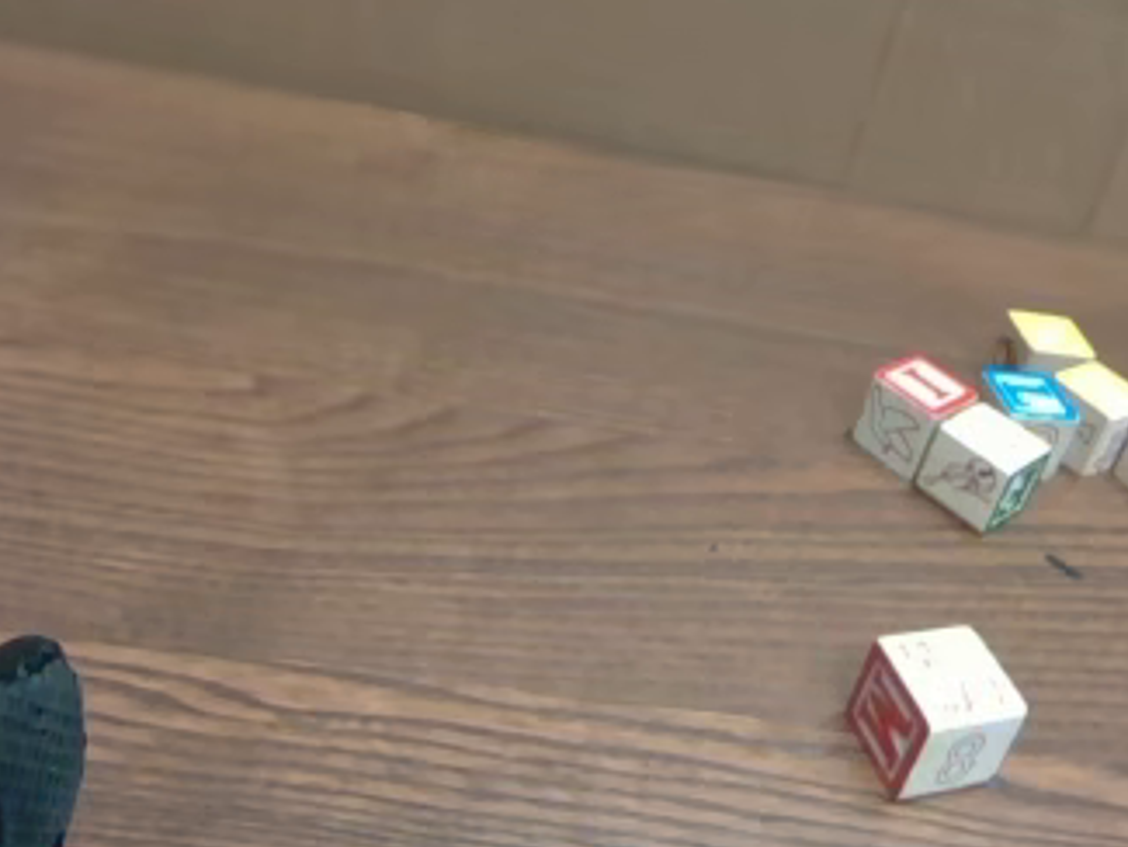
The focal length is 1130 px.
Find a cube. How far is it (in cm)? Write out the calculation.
Location: (921, 393)
Endpoints: (874, 452), (938, 370)
Size in the image = √((938 − 874)² + (452 − 370)²) = 104 px
Real size ≈ 3.8 cm
Depth = focal length × real size ÷ size in the image = 1130 × 3.8 ÷ 104 = 41.3 cm
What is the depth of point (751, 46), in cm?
59.4
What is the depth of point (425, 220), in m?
0.50
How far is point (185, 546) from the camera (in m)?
0.31
